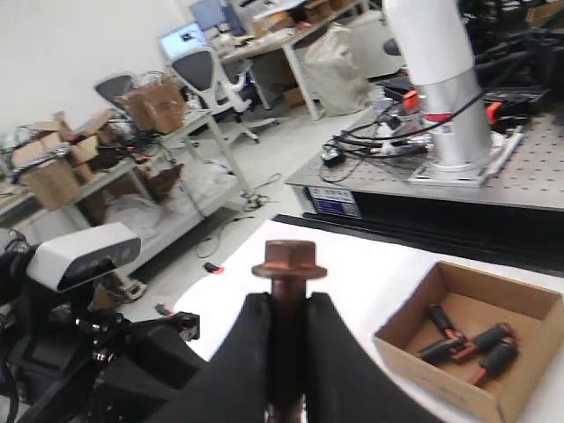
the copper bolt at x=288, y=265 distance to camera (centimeters) = 10
pixel x=122, y=107 depth (centimeters) = 246
viewer distance to the cardboard box at x=520, y=308 (centimeters) = 51
pixel x=372, y=52 camera distance (centimeters) = 339
farther of pixel x=250, y=136 and pixel x=84, y=241 = pixel x=250, y=136
farther one between pixel x=154, y=81 and pixel x=302, y=14 = pixel x=302, y=14
